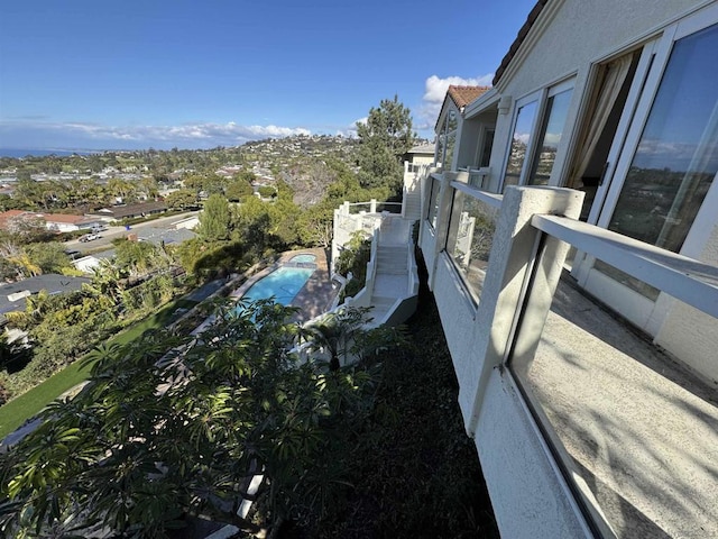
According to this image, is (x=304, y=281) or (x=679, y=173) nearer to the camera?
(x=679, y=173)

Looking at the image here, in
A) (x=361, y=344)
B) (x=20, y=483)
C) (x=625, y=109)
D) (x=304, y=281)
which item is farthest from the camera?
(x=304, y=281)

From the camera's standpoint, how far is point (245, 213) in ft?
88.8

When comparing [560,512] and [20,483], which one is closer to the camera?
[560,512]

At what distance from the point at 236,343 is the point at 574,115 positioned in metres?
5.34

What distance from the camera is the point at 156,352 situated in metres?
3.18

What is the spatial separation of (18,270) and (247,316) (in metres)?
40.7

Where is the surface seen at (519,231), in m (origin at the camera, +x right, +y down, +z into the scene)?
(0.92, -0.22, 1.67)

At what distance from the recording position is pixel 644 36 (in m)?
2.86

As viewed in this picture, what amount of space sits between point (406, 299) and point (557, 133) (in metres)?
6.45

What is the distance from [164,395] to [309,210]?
2439 centimetres

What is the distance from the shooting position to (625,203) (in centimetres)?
309

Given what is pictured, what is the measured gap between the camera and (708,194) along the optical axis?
7.55 ft

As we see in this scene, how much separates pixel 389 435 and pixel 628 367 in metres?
4.55

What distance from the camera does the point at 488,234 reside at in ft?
8.31

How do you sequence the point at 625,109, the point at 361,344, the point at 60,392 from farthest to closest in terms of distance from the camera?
the point at 60,392 > the point at 361,344 > the point at 625,109

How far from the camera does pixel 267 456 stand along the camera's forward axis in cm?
311

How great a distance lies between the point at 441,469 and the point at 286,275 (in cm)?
1827

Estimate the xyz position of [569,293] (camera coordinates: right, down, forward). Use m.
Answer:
(2.16, 0.25, 2.98)

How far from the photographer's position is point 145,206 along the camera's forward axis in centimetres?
6103

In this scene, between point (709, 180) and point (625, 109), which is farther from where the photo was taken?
point (625, 109)

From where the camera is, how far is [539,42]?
4809 millimetres

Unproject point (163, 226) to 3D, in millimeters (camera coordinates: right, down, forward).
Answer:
(-33498, -7391, 49688)
